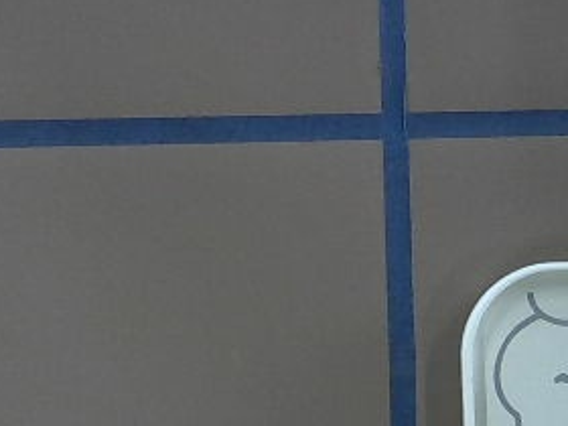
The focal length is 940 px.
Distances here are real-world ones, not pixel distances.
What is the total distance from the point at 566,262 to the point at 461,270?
0.128 ft

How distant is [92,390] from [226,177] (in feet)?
0.302

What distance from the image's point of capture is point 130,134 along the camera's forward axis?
34.8cm

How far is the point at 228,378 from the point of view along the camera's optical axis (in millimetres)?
349

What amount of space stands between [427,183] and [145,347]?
12.1 centimetres

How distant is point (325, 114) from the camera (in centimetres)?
35.3

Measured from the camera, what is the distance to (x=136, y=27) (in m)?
0.349

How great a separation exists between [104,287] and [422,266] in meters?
0.118

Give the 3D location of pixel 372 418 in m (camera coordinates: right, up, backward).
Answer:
(0.033, -0.077, -0.352)

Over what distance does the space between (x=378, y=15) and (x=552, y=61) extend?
6.9 cm

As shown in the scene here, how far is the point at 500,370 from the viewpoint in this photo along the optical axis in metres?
0.353

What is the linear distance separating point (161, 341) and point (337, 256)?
0.072 metres

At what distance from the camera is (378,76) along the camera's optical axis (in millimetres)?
354

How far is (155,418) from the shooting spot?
0.347 meters

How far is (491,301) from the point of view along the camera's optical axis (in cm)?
34.6

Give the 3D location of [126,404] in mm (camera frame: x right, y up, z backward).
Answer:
(-57, -70, -346)

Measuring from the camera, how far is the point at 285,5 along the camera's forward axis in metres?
0.352

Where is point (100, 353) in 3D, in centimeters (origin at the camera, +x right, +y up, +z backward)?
(-6.7, -5.2, -34.6)
